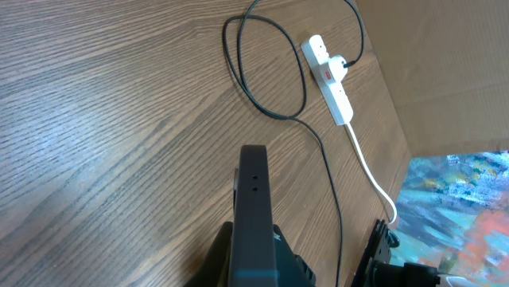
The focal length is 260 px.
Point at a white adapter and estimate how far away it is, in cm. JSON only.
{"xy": [329, 71], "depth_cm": 52.8}
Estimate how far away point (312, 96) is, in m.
0.56
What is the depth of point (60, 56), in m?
0.26
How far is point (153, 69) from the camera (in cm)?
32.1
